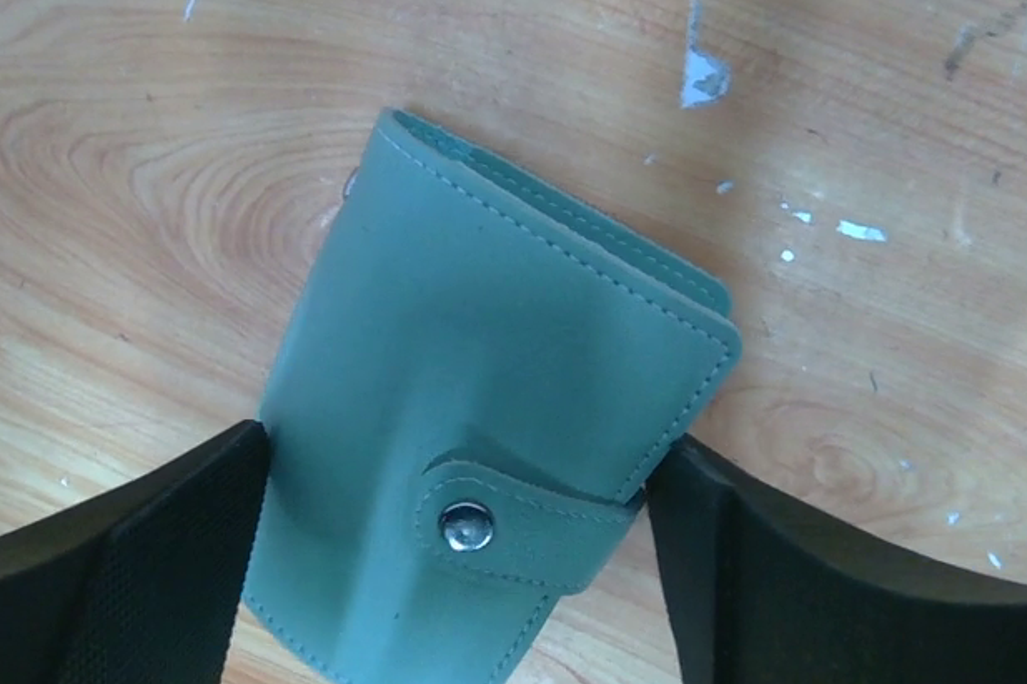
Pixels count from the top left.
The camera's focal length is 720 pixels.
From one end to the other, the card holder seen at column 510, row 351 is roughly 10.5 cm.
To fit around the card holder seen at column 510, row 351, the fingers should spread 7.3 cm.
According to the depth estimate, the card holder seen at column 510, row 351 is 11.8 cm from the camera.
